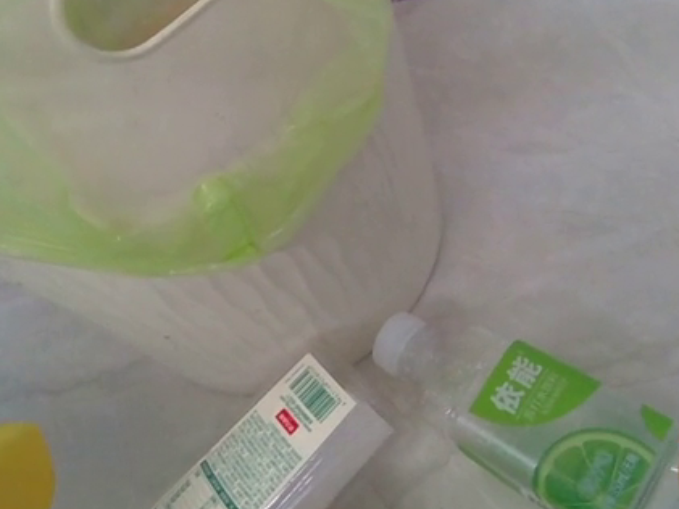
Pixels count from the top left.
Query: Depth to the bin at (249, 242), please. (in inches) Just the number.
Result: 9.2
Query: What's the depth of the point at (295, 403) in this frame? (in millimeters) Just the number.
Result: 297
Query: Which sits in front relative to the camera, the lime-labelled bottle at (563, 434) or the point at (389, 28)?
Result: point at (389, 28)
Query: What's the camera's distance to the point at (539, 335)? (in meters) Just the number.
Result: 0.344
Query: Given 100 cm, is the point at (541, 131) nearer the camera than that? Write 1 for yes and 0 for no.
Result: 1
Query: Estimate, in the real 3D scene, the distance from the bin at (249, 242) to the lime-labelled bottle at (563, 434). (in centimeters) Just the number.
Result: 14.9
